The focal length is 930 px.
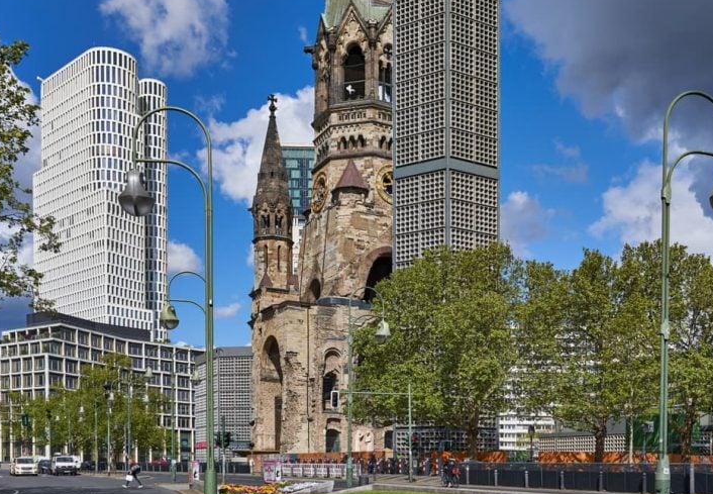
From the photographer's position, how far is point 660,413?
19.0 metres

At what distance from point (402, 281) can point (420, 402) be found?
31.0 ft

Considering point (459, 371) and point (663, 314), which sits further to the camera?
point (459, 371)

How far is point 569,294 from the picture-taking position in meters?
53.8

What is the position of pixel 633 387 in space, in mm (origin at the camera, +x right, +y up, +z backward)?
(14909, -7551, -49730)

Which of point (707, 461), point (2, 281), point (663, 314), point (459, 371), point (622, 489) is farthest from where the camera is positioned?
point (459, 371)

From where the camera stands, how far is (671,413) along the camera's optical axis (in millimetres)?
56930

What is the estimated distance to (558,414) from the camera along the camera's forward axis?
167 feet

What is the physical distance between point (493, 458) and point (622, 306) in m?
14.3

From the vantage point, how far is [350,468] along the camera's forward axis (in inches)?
1716

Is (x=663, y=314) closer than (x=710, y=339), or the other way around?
(x=663, y=314)

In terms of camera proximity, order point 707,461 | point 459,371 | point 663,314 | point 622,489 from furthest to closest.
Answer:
point 459,371 → point 707,461 → point 622,489 → point 663,314

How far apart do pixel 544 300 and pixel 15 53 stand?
3635 centimetres

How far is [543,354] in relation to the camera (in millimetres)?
54572

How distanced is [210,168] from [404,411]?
41325 mm

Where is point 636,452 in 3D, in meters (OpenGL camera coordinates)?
(18.06, -13.21, -59.55)

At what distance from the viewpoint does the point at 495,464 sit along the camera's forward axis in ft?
137

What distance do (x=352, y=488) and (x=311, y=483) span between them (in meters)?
2.40

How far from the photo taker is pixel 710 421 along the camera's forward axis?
195 feet

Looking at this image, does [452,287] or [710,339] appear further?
[452,287]

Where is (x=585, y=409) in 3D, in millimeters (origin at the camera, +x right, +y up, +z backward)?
(12418, -8827, -50265)

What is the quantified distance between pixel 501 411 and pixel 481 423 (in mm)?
13575

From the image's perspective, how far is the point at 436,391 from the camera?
59107 mm
